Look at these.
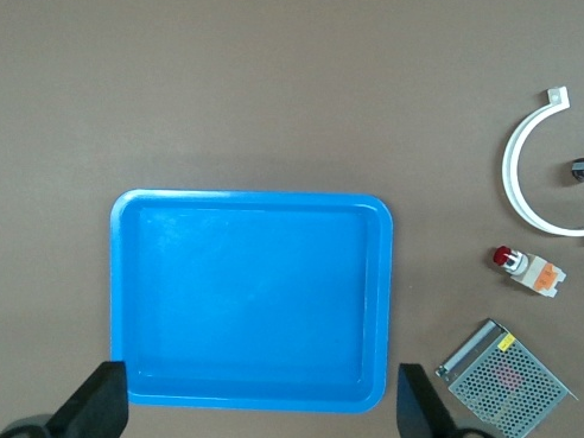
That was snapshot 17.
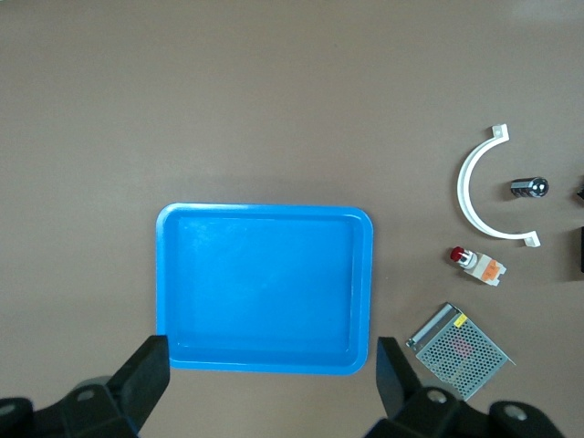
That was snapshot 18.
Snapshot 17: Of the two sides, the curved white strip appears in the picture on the right.
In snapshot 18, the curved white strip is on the right.
